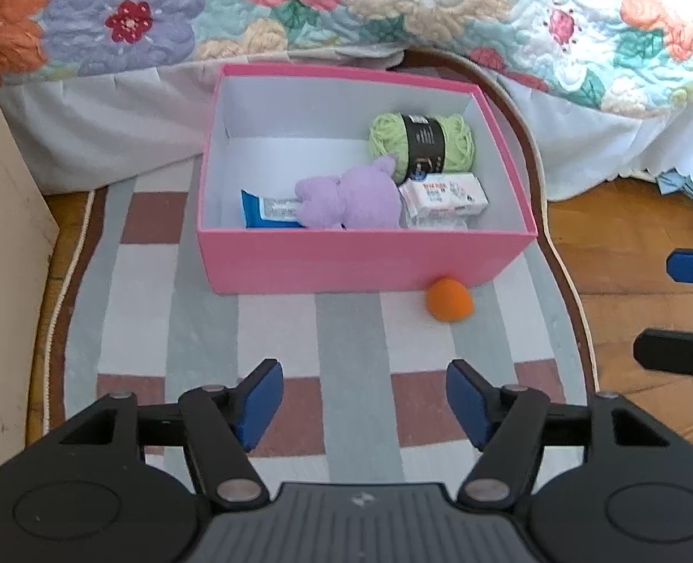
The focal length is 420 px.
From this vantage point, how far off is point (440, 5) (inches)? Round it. Around 14 inches
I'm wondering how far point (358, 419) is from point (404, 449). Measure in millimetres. Around 47 millimetres
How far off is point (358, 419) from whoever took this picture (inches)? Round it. Around 14 inches
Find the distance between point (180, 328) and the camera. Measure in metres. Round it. Around 0.36 metres
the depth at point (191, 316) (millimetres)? Around 366 millimetres
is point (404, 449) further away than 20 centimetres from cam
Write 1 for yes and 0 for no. 1
